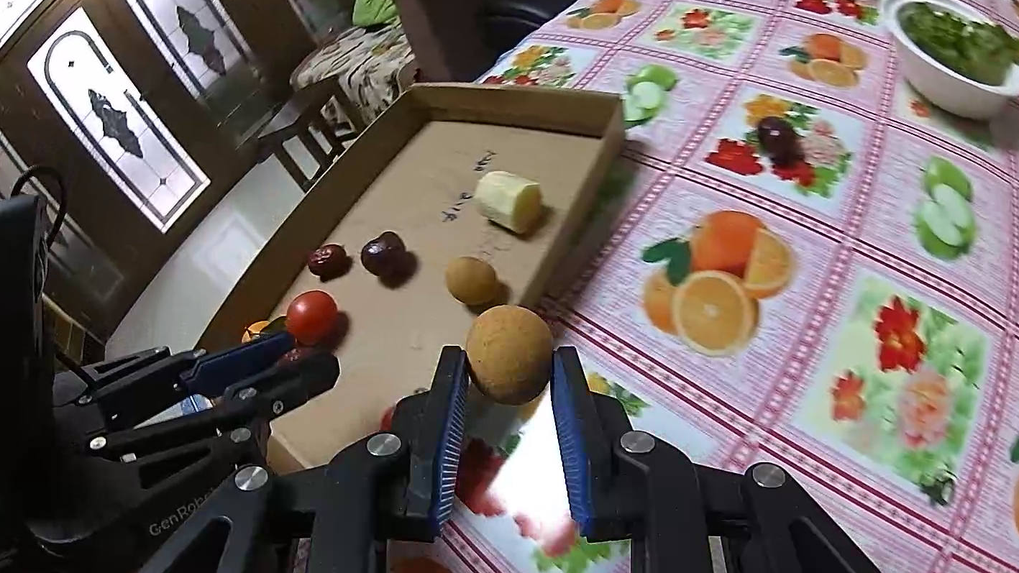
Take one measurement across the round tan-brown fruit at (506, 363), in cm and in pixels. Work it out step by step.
Actual size ≈ 2.7 cm
Edges: (502, 403), (513, 306)
Size in pixels = sqrt((513 - 502)^2 + (403 - 306)^2) = 98 px
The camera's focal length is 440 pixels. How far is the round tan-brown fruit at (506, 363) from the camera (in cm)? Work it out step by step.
Depth = focal length * actual size / size in pixels = 440 * 2.7 / 98 = 12.1 cm
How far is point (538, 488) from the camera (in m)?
0.177
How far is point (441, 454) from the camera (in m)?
0.077
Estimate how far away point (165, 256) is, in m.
2.422
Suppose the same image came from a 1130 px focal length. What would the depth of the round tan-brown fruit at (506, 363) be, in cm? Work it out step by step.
Depth = focal length * actual size / size in pixels = 1130 * 2.7 / 98 = 31.1 cm
